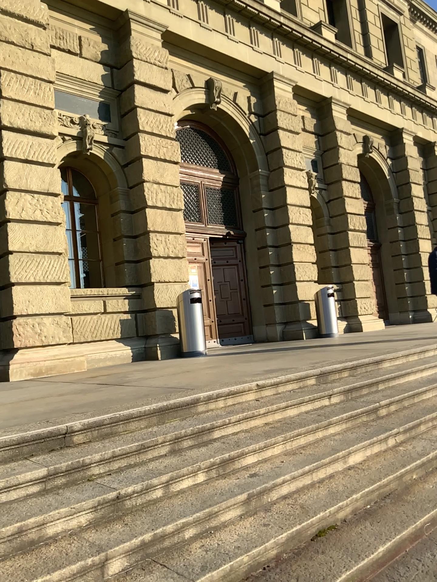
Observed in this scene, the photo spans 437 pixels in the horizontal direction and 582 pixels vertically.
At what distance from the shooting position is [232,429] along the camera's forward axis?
3.59 meters

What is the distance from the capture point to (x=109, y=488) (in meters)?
2.66

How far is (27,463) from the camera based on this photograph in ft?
8.98

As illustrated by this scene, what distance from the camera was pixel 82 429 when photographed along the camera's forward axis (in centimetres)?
317

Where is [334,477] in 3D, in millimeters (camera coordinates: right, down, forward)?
(783, 1290, 3223)

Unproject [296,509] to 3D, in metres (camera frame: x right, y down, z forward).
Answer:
(0.46, 1.32, 2.83)

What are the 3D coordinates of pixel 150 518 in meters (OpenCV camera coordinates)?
(-0.35, 1.22, 2.52)

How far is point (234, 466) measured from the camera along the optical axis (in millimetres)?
3119

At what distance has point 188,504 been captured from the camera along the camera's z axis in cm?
268

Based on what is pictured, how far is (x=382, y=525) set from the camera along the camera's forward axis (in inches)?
109

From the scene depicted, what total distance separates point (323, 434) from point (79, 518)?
204 cm

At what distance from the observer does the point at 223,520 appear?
2615mm

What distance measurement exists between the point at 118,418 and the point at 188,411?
1.88 feet

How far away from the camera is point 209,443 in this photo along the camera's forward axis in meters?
3.35
